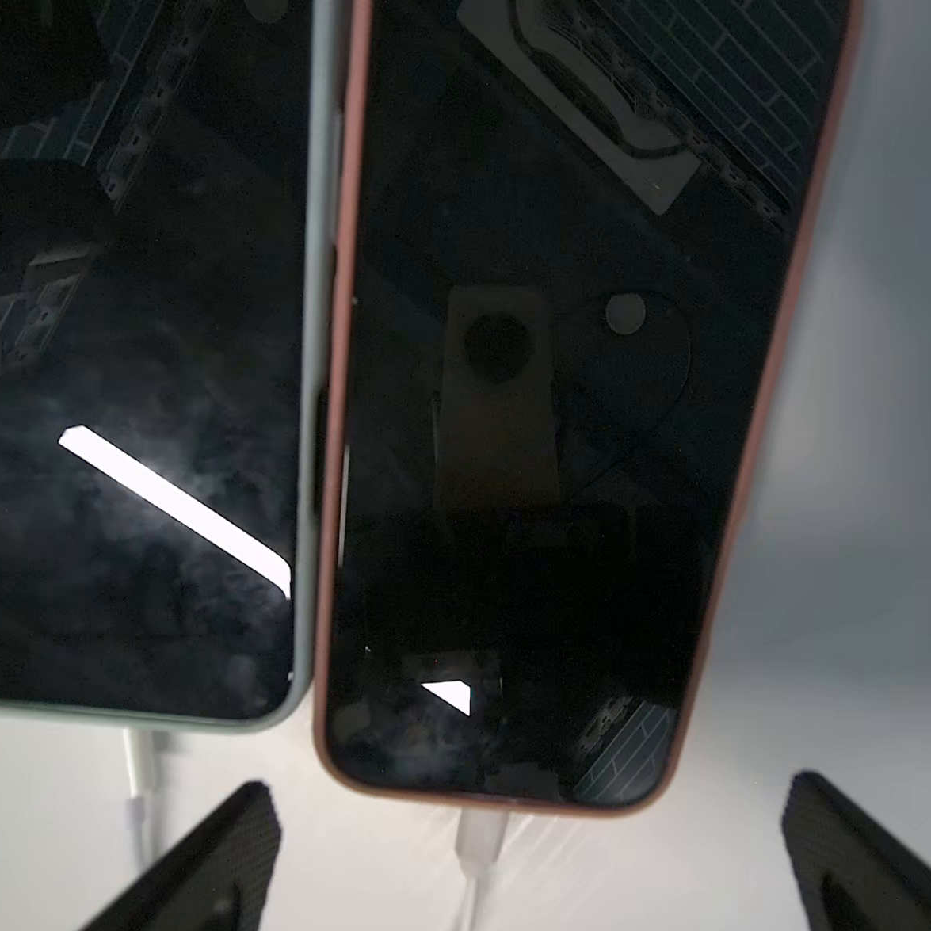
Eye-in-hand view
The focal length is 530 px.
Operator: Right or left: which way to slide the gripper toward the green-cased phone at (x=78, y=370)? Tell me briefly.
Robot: Going by the photo, left.
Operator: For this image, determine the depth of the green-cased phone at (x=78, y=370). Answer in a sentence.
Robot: The green-cased phone at (x=78, y=370) sits about 88 mm away.
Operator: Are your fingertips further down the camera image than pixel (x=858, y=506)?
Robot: Yes.
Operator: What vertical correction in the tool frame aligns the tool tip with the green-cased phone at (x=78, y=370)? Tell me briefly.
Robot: 65 mm up in the wrist view.
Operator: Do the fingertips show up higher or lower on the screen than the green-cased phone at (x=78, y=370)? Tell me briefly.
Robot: In the image, the fingertips appear lower than the green-cased phone at (x=78, y=370).
